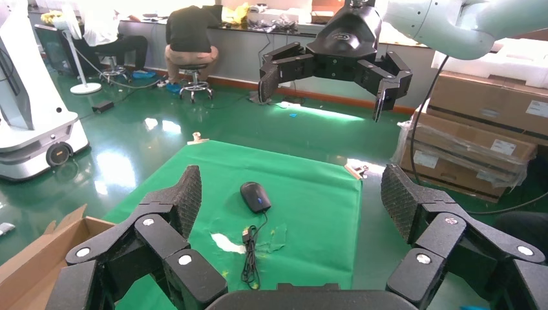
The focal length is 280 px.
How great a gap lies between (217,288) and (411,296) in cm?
5.0

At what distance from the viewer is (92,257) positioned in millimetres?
88

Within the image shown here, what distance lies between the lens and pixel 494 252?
0.09 m

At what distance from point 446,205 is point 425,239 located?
0.103 ft

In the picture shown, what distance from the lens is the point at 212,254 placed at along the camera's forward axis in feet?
1.84

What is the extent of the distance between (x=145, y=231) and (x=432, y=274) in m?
0.09

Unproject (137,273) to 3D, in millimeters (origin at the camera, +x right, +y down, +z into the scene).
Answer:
(-49, 44, 102)

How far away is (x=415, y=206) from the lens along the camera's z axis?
0.12m

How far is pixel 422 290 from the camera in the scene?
7.2cm

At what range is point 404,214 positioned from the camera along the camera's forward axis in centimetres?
12.7

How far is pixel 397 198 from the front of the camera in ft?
0.44

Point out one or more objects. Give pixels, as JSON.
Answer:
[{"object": "mouse", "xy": [255, 196]}]

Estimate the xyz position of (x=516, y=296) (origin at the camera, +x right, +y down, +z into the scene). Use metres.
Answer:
(0.071, 0.041, 0.083)

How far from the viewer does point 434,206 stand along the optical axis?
0.371ft

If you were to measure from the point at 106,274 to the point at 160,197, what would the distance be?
37 mm
